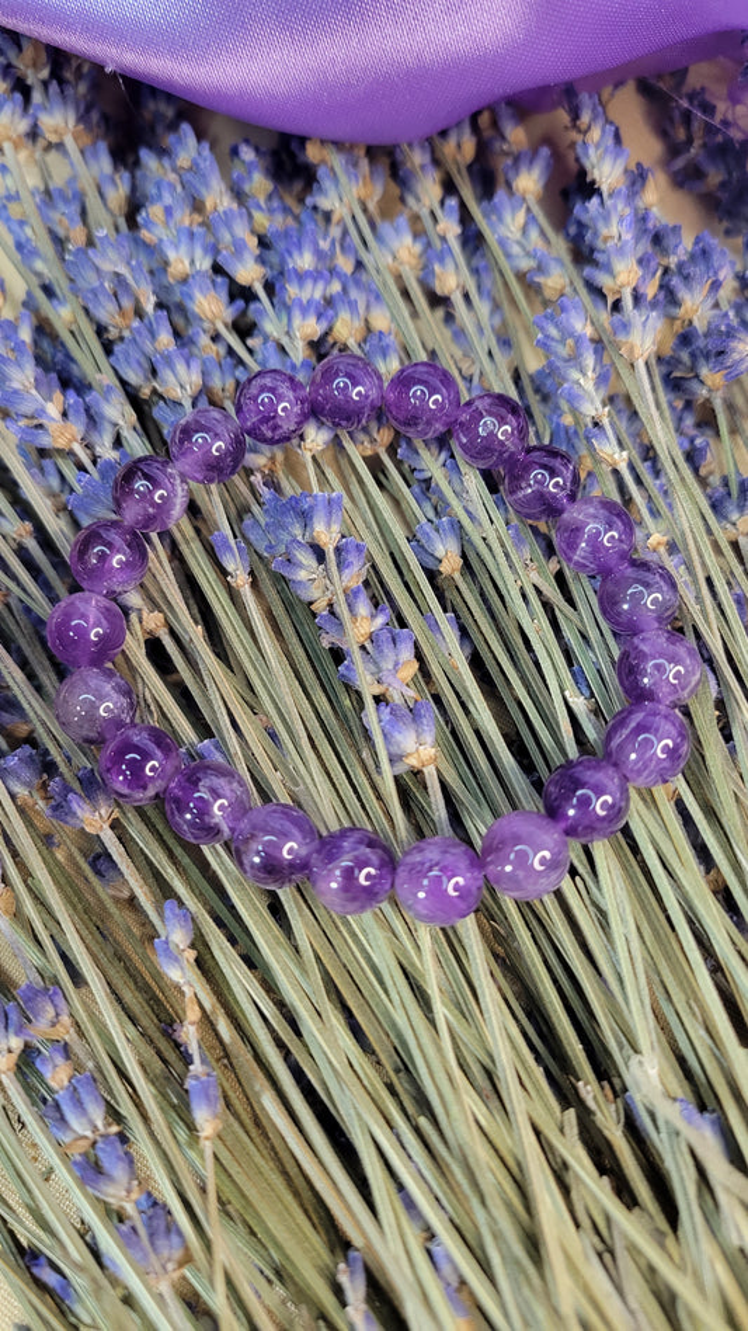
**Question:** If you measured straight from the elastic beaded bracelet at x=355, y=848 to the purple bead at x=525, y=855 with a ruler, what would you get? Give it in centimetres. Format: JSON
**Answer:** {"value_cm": 1.5}

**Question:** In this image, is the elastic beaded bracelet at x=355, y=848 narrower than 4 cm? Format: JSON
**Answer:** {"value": false}

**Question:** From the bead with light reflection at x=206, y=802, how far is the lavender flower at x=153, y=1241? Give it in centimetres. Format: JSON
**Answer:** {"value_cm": 3.9}

